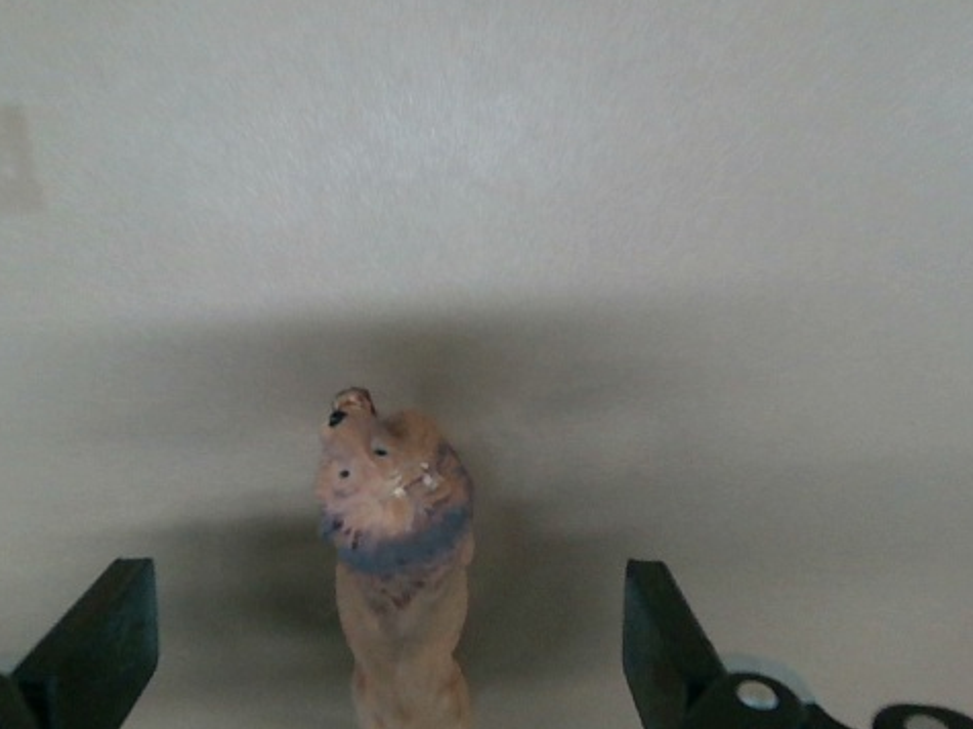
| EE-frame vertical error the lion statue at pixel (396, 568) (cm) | 0.4 up |
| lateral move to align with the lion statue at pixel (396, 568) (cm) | 0.1 to the right |
